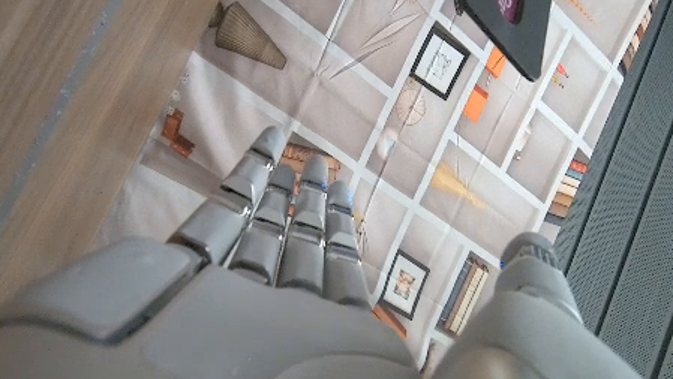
Please estimate how far point (594, 268) lies from point (57, 113). Give it in metres.
Straight line: 1.669 meters.
Where along the depth axis is point (475, 141), counting from the camera, in metres?
About 0.720 meters from the camera.
What is the distance between the camera and point (594, 268), in metres?
Maybe 1.324 meters.
From point (65, 243), how far is point (32, 241), in metres?
Looks like 0.084 meters.
What's the z-distance of point (591, 12) from the camera, in metres?
Maybe 0.789 meters.
Is point (32, 241) in excess of 0.1 meters from the lens? Answer yes or no.
yes
For this image, is point (65, 42) less than 0.19 meters away from the camera? Answer yes or no.
no
Give me the direct distance from point (475, 141) to point (65, 42). Give it in metres.
About 0.682 meters.
